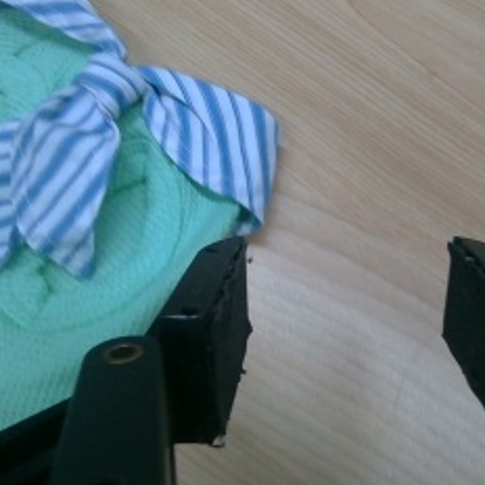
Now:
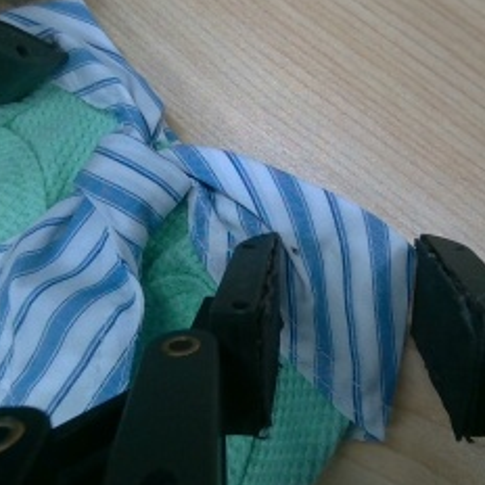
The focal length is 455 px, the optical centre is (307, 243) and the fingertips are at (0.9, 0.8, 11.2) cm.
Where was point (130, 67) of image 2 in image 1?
[109, 24]
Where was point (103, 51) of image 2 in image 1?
[88, 7]
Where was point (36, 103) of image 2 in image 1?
[38, 41]
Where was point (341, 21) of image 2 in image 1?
[241, 19]
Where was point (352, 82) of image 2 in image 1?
[248, 51]
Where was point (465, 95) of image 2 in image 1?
[313, 61]
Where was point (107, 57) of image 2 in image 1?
[92, 11]
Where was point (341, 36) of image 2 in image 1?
[241, 27]
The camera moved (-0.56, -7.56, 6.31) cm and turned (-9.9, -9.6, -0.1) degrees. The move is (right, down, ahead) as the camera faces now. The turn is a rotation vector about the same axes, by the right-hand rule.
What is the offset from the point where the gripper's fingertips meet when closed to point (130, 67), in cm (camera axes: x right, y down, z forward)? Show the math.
In image 1: (109, 24)
Lens distortion: small
With the camera's turn undone = (109, 24) rotated by (9.9, 9.6, 0.1) degrees = (180, -66)
Disparity in y = -66 - 67 = -133 px
Pixels from centre = -66 - 243 = -309 px
Depth = (focal length × move down - pixels from centre × move ahead) / disparity = (455 × (-7.56) - (-309) × 6.31) / (-133) = (-3439.8 - (-1949.79)) / (-133) = -1490.01 / (-133) = 11.2 cm
Right of the camera = (x - centre x) × depth / focal length = (130 - 307) × 11.2 / 455 = -4.4 cm
Down from the camera = (y - centre y) × depth / focal length = (67 - 243) × 11.2 / 455 = -4.3 cm
Offset = (right, down, depth) - fingertips = (-4.4, -4.3, 11.2) - (0.9, 0.8, 11.2) = (-5.3, -5.1, 0.0) cm
If I closed now, would that point be between the fingertips? no
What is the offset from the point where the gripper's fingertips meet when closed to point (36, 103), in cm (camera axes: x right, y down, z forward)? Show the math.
In image 1: (38, 41)
Lens distortion: small
With the camera's turn undone = (38, 41) rotated by (9.9, 9.6, 0.1) degrees = (113, -40)
Disparity in y = -40 - 103 = -143 px
Pixels from centre = -40 - 243 = -283 px
Depth = (focal length × move down - pixels from centre × move ahead) / disparity = (455 × (-7.56) - (-283) × 6.31) / (-143) = (-3439.8 - (-1785.73)) / (-143) = -1654.07 / (-143) = 11.6 cm
Right of the camera = (x - centre x) × depth / focal length = (36 - 307) × 11.6 / 455 = -6.9 cm
Down from the camera = (y - centre y) × depth / focal length = (103 - 243) × 11.6 / 455 = -3.6 cm
Offset = (right, down, depth) - fingertips = (-6.9, -3.6, 11.6) - (0.9, 0.8, 11.2) = (-7.8, -4.4, 0.4) cm
If I closed now, would that point be between the fingertips? no
